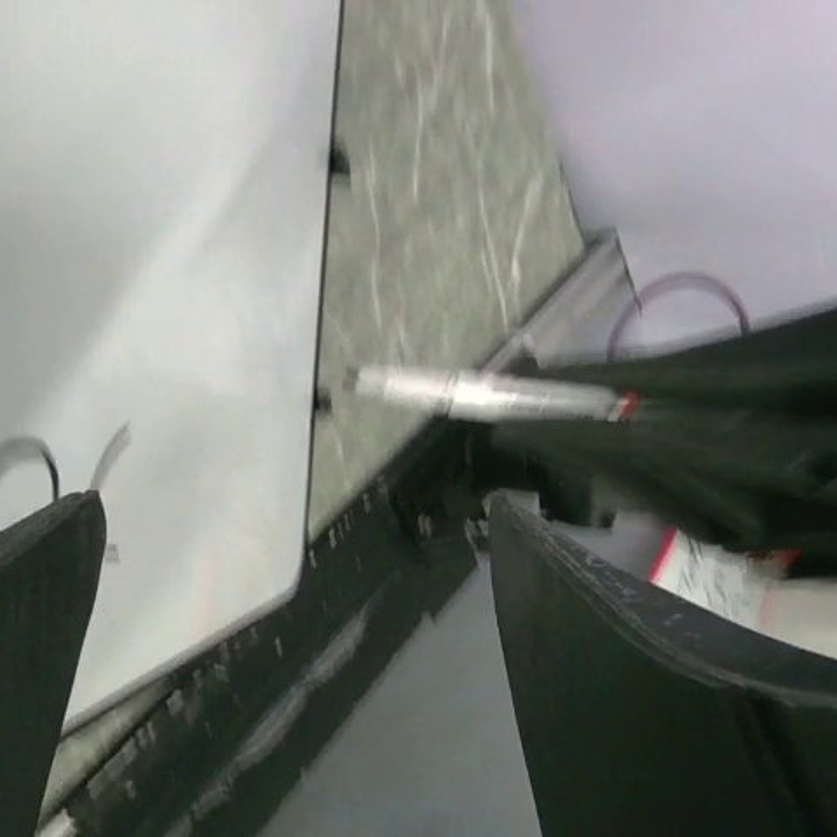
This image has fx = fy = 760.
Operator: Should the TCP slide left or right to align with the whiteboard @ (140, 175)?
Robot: Left
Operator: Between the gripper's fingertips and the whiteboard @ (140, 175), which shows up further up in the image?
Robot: The whiteboard @ (140, 175)
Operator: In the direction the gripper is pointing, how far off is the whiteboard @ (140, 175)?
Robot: About 14.1 centimeters
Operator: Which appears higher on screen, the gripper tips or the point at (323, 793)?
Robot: The gripper tips
